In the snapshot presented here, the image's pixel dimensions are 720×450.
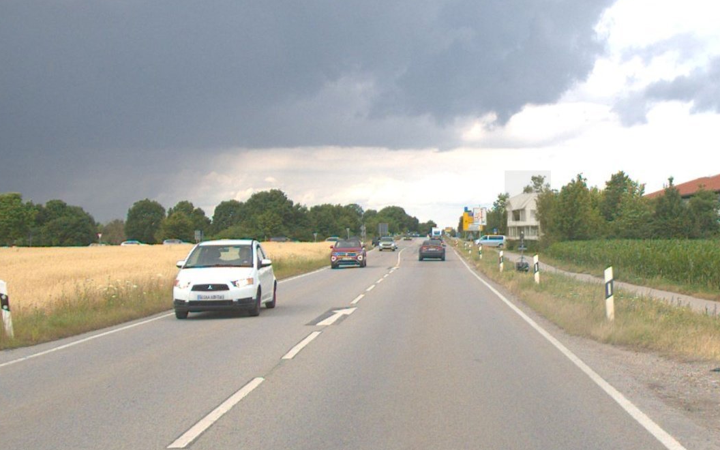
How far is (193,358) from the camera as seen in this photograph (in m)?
14.5

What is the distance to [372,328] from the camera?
738 inches

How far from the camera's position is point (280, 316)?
72.5 feet

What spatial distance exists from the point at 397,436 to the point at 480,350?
6.83 meters

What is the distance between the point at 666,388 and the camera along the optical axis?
11.2m

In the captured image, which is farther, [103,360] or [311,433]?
[103,360]

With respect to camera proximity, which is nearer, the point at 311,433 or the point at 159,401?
the point at 311,433

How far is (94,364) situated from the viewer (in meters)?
14.4

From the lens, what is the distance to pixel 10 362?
15.1 metres

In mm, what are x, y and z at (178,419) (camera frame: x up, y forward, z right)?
(-1558, 9396, -1507)

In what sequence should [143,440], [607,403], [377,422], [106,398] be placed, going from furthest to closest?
[106,398] > [607,403] > [377,422] > [143,440]

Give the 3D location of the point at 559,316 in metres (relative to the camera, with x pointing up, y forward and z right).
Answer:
(-1.58, 19.80, 3.63)

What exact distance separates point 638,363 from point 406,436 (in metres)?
5.79

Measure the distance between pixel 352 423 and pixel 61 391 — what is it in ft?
13.0

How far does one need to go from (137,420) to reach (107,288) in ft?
60.8

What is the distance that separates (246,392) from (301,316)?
11.0 metres

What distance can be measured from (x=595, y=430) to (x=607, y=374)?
369 cm

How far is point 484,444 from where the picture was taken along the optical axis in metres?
8.13

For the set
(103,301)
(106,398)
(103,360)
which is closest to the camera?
(106,398)

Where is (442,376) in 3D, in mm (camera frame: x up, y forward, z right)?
(-1598, 12195, 919)

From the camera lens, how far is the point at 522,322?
19.5 m

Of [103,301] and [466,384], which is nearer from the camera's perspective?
[466,384]

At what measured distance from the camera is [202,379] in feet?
40.0
